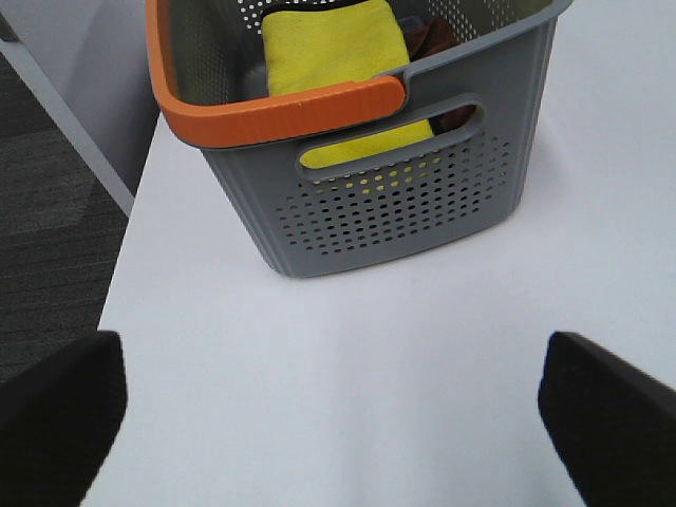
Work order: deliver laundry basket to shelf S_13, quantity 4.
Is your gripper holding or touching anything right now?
No, nothing
i need the depth for the dark brownish cloth at <433, 37>
Tell me briefly.
Estimated at 49.9 centimetres.
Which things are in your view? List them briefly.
I can see a grey basket with an orange handle, a yellow cloth, a dark brown item, a white surface and two black gripper fingers.
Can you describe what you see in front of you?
A grey plastic basket with an orange handle sits on a white surface, holding a folded yellow cloth and something dark brown, with two black gripper fingers at the lower edges of the view.
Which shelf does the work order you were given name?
Shelf S_13
How far is pixel <311, 96> from me, looking through this camera? Tell me briefly.
I'd estimate 27.0 centimetres.
